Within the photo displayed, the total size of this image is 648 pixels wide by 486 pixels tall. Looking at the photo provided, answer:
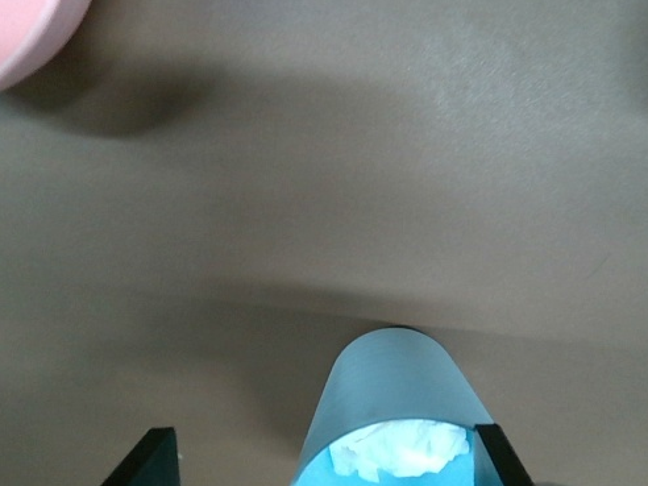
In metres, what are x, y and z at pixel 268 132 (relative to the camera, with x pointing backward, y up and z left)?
(-0.201, 0.043, 0.022)

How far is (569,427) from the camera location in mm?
226

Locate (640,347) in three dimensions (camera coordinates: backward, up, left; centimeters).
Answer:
(-21.4, -4.6, -14.0)

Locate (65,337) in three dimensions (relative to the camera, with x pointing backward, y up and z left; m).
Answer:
(-0.232, -0.042, 0.114)

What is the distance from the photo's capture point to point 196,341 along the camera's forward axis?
0.748 ft

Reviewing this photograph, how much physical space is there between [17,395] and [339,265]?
6.34 inches

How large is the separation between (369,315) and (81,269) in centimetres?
12.4

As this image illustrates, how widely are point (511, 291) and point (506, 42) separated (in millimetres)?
100

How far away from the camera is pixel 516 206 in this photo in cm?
20.2

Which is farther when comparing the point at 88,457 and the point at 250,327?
the point at 88,457

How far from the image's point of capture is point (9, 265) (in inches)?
8.84

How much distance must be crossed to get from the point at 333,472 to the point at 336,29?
165 millimetres

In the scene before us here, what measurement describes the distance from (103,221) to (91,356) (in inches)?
2.48

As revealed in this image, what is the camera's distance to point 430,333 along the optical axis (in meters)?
0.219

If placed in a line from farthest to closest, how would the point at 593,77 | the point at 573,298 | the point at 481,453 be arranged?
the point at 573,298, the point at 593,77, the point at 481,453

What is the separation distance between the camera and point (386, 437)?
189mm

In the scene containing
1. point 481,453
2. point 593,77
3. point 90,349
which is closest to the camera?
point 481,453

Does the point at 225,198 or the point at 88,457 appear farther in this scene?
the point at 88,457

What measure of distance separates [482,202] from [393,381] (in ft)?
0.273

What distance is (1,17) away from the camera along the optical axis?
7.20 inches

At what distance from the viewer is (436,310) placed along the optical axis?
0.216 m

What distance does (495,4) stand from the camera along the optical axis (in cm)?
18.3

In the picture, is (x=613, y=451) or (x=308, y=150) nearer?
(x=308, y=150)
